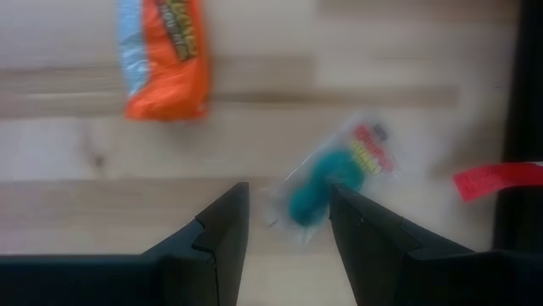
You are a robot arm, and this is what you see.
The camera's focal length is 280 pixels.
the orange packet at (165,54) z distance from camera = 4.6 inches
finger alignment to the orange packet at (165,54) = 2.2 inches left / 2.1 inches up
